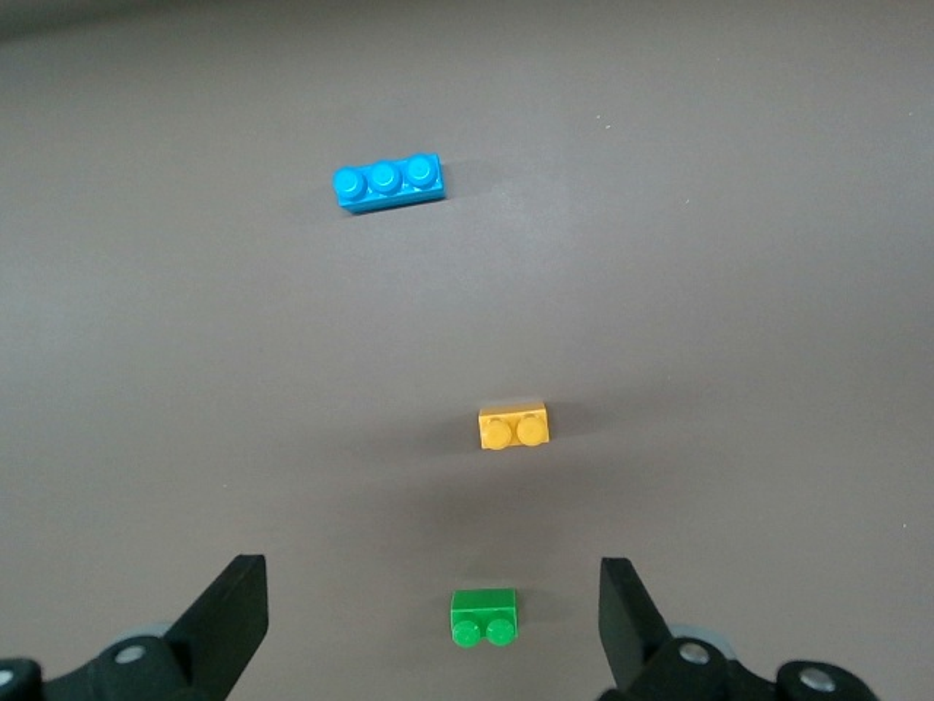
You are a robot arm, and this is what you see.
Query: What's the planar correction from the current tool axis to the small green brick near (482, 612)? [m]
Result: right by 0.020 metres; down by 0.213 metres
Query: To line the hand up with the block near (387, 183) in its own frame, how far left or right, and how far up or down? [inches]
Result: left by 2.5 inches; up by 7.2 inches
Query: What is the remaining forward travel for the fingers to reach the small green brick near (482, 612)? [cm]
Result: 35.5 centimetres
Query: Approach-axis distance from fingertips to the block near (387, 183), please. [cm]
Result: 34.4 centimetres
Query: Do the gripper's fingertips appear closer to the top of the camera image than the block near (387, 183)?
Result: no
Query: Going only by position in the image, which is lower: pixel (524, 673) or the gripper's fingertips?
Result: pixel (524, 673)
